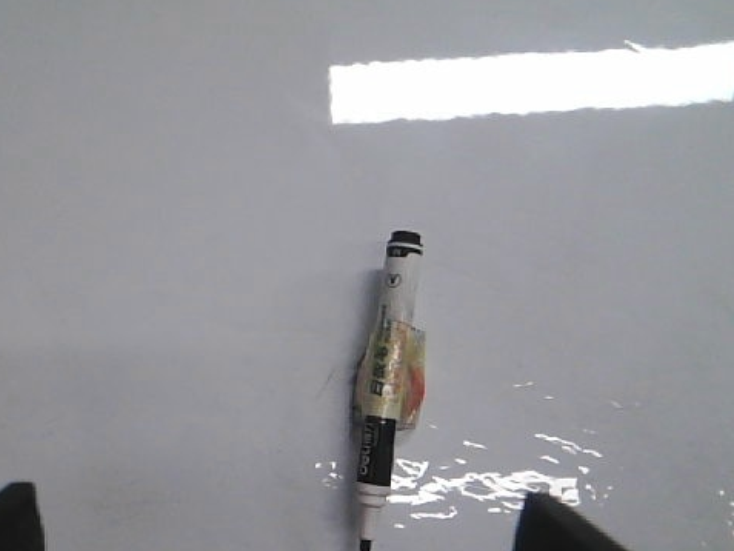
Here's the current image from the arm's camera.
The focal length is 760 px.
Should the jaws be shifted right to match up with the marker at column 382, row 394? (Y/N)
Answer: Y.
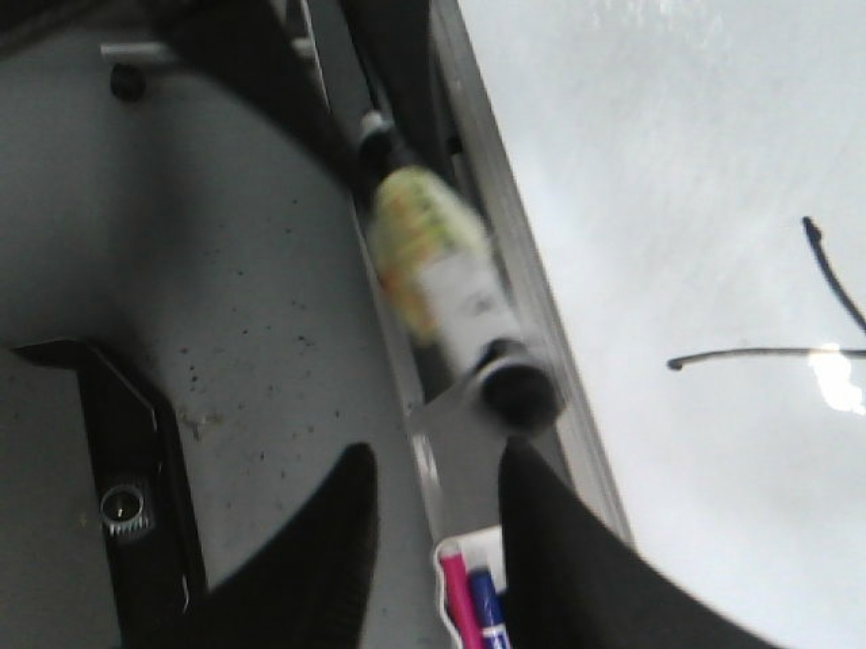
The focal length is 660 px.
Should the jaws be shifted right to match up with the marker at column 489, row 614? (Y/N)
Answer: Y.
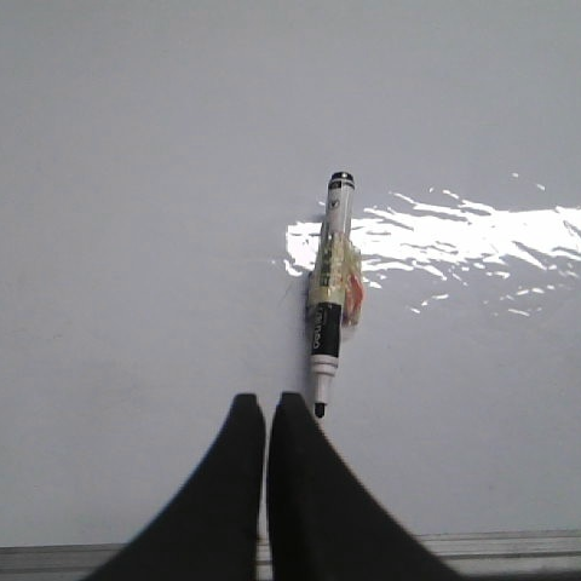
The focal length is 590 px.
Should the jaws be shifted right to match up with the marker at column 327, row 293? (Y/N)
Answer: Y.
